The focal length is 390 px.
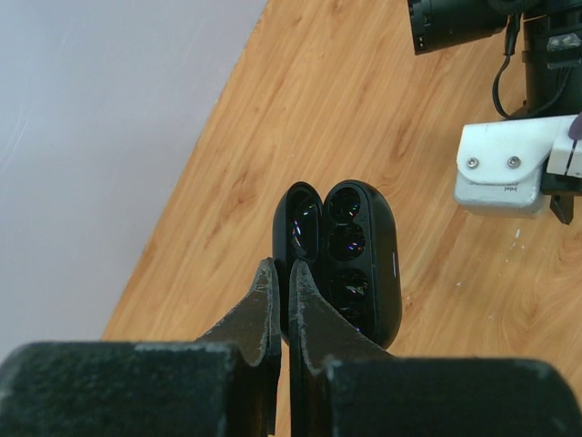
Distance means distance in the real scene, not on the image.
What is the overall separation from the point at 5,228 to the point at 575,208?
641 millimetres

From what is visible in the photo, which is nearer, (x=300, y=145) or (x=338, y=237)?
(x=338, y=237)

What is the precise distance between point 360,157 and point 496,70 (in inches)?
6.60

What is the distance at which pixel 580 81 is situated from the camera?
0.216m

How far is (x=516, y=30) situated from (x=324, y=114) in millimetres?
302

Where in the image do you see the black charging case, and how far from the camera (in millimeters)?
[361, 263], 146 millimeters

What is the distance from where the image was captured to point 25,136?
483 mm

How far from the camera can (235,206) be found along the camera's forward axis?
572mm

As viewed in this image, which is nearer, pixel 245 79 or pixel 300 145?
pixel 300 145

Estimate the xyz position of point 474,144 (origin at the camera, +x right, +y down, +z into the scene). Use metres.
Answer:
(0.096, -0.039, 0.206)

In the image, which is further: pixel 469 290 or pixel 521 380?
pixel 469 290

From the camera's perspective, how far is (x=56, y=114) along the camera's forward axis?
0.500 m

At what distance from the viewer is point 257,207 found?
54.7 centimetres

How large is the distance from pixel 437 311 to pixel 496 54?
27.8 centimetres

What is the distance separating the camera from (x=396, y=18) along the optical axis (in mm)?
500

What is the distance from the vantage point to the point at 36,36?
0.454m

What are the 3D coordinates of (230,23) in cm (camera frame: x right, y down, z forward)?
(-9.6, -30.9, 62.3)

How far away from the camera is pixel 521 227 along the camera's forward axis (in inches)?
14.22
